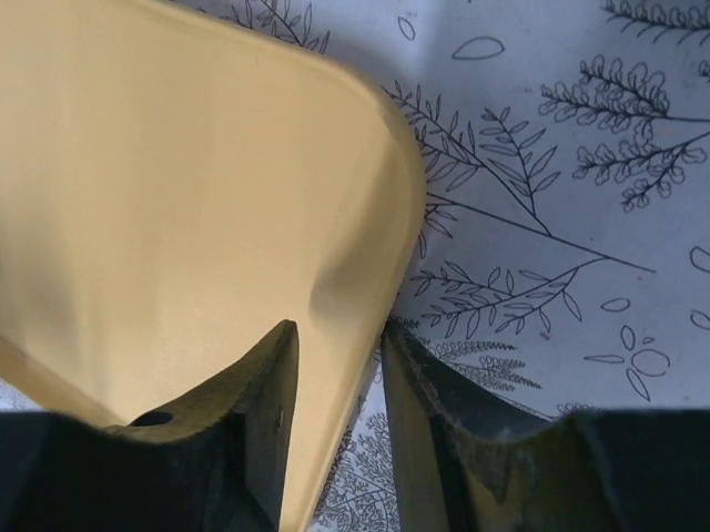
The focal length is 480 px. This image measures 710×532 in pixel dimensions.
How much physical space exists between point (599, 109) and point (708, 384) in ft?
0.236

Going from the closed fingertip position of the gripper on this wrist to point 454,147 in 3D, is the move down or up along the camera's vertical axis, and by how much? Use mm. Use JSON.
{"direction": "up", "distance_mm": 50}

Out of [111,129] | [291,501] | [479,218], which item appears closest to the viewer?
[479,218]

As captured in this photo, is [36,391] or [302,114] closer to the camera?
[302,114]

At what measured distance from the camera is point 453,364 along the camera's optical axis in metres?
0.147

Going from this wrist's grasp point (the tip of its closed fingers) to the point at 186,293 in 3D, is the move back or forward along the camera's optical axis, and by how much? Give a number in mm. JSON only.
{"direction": "forward", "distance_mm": 33}

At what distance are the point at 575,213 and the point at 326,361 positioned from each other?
3.60 inches

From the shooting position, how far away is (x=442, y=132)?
12.1 cm

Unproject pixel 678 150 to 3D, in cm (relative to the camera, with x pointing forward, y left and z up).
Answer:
(10.2, -6.8, 2.4)

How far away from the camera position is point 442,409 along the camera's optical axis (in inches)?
3.10

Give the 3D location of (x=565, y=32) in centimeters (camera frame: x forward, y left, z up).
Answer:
(10.2, -4.4, 4.9)

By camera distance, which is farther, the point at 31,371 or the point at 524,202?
the point at 31,371

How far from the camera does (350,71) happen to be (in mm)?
124

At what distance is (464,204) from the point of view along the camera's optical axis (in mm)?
126

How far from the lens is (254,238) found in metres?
0.157

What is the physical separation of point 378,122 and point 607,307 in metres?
0.074

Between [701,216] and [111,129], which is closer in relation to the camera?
[701,216]

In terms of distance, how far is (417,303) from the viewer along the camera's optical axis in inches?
5.67

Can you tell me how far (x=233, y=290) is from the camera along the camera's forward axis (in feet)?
0.561

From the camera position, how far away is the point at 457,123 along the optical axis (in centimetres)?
11.9

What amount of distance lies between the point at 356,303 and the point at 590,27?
92 mm

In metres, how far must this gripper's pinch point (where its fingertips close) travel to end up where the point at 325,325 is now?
0.011

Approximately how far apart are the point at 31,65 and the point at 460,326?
0.177 m

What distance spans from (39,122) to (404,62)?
14.8cm

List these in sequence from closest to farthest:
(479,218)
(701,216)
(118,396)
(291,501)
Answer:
(701,216)
(479,218)
(291,501)
(118,396)

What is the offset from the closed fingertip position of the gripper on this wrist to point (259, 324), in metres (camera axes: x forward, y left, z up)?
(0.023, 0.030, -0.001)

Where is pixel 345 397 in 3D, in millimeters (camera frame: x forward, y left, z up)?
(166, 3, -46)
